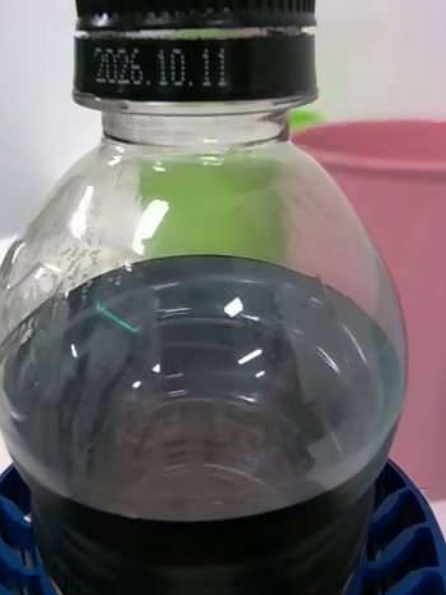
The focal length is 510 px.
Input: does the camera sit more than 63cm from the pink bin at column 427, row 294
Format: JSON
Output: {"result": false}
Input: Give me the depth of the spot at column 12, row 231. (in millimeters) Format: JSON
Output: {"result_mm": 1050}
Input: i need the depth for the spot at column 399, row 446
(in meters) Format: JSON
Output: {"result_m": 0.322}
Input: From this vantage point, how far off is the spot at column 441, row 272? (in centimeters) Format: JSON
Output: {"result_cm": 26.2}
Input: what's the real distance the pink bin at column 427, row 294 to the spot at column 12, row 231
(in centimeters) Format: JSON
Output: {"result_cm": 96.9}
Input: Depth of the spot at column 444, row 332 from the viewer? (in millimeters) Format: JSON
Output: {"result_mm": 279}
